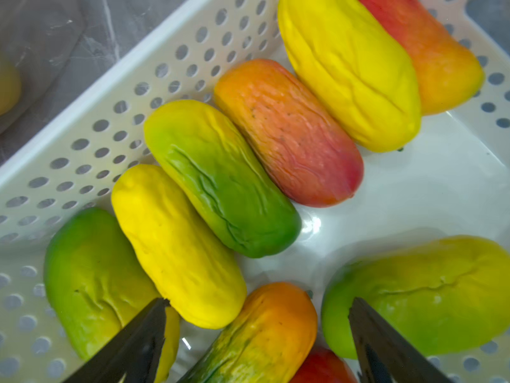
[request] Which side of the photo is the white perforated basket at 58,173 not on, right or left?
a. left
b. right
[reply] b
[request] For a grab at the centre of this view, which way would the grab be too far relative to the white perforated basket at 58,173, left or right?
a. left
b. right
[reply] b
